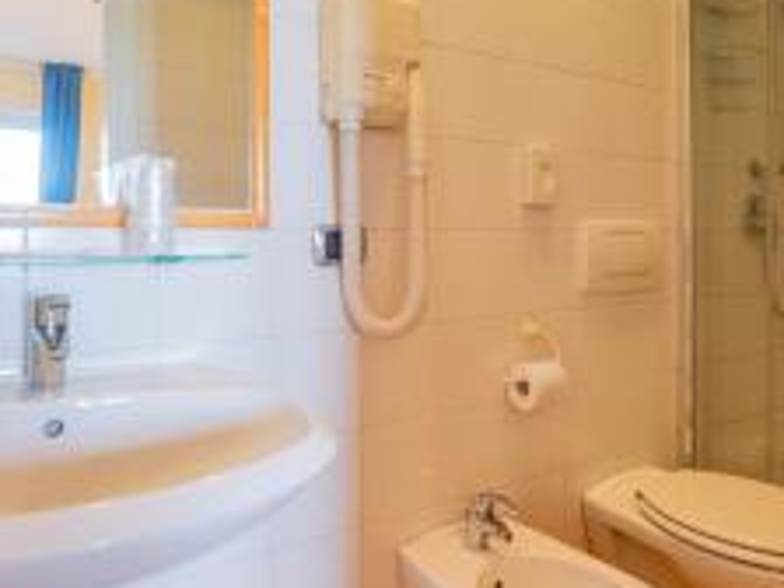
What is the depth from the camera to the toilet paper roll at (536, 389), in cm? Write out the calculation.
Edge pixels: (506, 381), (566, 381)
Physical span across the line of sight ≈ 13.2 cm
Span in the image = 566 − 506 = 60 px
Focal length ≈ 670 px
Depth = focal length × physical span / span in the image = 670 × 13.2 / 60 = 147.4 cm
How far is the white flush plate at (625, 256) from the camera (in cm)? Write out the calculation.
Edge pixels: (579, 256), (661, 256)
Physical span across the line of sight ≈ 20.6 cm
Span in the image = 661 − 579 = 82 px
Depth = focal length × physical span / span in the image = 670 × 20.6 / 82 = 168.3 cm
